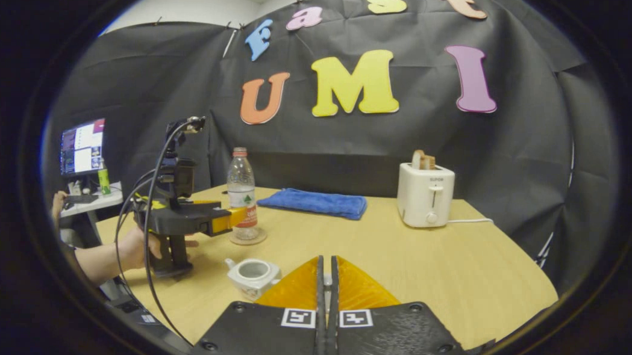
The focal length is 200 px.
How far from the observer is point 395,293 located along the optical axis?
0.706 feet

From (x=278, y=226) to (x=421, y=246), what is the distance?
1.170ft

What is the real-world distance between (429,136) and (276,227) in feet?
1.91

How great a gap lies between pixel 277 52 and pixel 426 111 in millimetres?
884

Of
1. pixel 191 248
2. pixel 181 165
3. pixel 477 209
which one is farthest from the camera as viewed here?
pixel 477 209

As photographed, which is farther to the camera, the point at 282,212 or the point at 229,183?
the point at 282,212

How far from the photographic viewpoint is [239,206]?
36.3cm

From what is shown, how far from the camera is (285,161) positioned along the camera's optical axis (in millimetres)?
860

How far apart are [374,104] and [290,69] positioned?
0.51 meters

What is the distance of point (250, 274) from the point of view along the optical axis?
22.2 cm

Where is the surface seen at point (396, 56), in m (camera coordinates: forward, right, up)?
(0.550, 0.298, 0.532)

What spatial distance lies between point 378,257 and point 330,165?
0.50 m

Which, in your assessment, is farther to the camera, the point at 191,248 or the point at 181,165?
the point at 191,248

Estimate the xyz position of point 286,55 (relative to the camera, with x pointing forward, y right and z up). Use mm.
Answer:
(831, -175, 743)

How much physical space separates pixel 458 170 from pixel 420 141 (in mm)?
184

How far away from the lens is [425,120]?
544 mm

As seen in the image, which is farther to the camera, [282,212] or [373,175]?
[373,175]

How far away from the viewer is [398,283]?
241 mm

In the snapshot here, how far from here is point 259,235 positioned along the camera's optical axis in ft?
1.41

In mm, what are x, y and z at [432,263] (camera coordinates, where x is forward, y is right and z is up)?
(270, 210, -183)

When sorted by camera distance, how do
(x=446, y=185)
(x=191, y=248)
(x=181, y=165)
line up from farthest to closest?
(x=446, y=185) → (x=191, y=248) → (x=181, y=165)

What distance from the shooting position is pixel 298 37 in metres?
0.78

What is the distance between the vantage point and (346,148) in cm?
72.5
